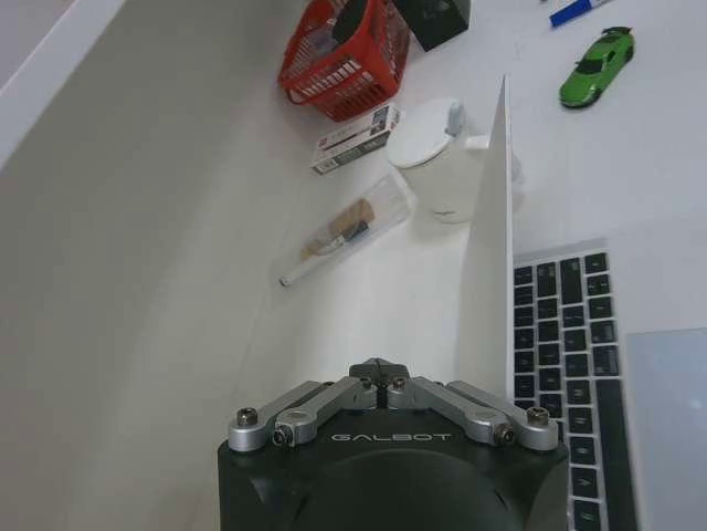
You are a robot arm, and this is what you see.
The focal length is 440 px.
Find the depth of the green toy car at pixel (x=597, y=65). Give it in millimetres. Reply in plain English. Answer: The green toy car at pixel (x=597, y=65) lies at roughly 407 mm from the camera.
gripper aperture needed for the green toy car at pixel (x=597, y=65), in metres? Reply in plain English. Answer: A gripper closing on the green toy car at pixel (x=597, y=65) needs an opening of about 0.039 m.
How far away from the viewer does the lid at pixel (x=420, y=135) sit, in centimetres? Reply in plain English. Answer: The distance from the camera to the lid at pixel (x=420, y=135) is 40.4 cm.
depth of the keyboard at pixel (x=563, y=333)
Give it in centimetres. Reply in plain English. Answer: In camera coordinates, the keyboard at pixel (x=563, y=333) has a depth of 32.2 cm.
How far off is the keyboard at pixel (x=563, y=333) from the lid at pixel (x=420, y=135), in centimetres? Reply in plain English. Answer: Between the lid at pixel (x=420, y=135) and the keyboard at pixel (x=563, y=333), the distance is 21.3 cm.
